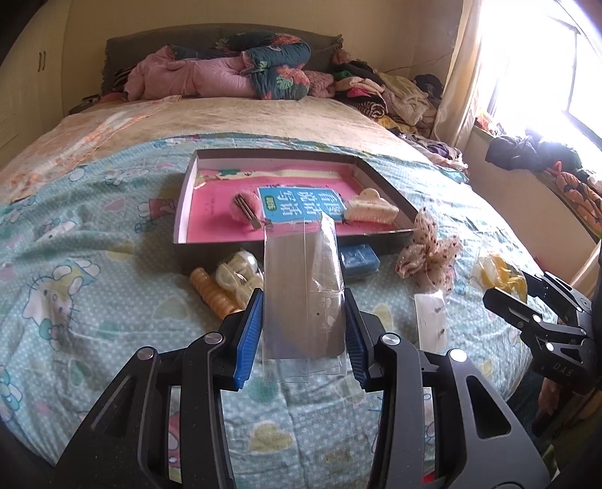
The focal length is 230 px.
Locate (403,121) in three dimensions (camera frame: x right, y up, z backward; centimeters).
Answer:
(81.4, 93.2, -153.7)

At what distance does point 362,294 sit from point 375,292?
0.015 meters

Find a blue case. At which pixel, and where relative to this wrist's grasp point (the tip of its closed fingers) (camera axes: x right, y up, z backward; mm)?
(358,260), offset (56, 15, -91)

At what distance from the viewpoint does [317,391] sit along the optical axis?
5.71 inches

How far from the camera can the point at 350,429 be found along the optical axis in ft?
0.412

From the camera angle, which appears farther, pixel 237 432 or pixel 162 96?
pixel 162 96

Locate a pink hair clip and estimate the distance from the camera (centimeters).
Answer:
(247, 209), 25.2 centimeters

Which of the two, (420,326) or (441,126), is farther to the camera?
(441,126)

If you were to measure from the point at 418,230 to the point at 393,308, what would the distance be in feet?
0.319

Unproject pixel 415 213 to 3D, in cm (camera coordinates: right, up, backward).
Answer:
(16.3, 3.6, -30.0)

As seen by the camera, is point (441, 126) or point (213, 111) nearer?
point (213, 111)

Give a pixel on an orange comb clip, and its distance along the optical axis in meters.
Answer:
(213,293), 0.176 meters

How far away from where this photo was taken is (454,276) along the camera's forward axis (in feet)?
0.854

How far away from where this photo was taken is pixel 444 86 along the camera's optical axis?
4.481 ft

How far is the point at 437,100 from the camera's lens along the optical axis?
1519 mm

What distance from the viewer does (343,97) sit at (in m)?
1.537

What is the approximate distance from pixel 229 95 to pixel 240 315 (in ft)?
4.082

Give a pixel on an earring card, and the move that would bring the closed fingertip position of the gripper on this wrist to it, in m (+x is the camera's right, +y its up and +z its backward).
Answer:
[431,320], offset (0.130, -0.046, -0.063)

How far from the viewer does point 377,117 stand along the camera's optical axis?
148.6 cm

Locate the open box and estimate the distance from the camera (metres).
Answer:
(184,196), 0.247 metres

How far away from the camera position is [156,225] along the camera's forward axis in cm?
23.5

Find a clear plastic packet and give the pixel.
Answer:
[303, 286]

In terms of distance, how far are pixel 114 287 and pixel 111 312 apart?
28mm
